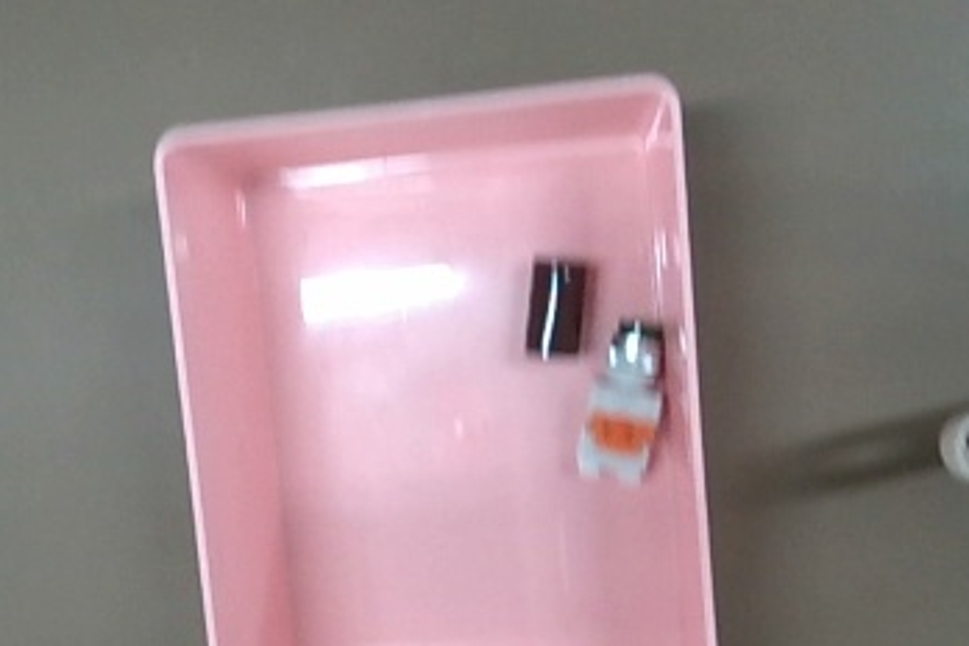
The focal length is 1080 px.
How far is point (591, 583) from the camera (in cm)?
60.1
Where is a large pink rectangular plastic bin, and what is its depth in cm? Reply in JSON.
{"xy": [210, 471], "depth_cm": 53.9}
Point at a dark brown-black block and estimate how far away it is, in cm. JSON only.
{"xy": [555, 307], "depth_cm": 56.9}
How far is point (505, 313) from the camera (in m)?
0.594
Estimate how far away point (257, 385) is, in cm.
59.9
